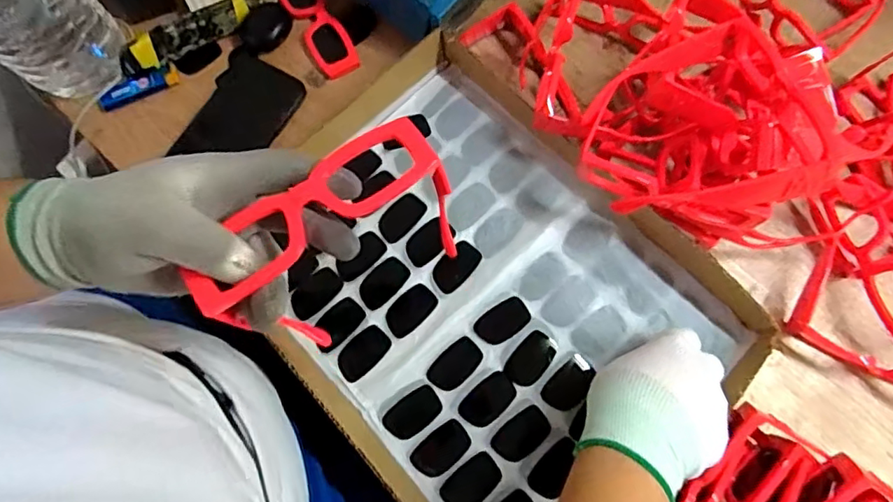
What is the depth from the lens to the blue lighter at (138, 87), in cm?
58.2
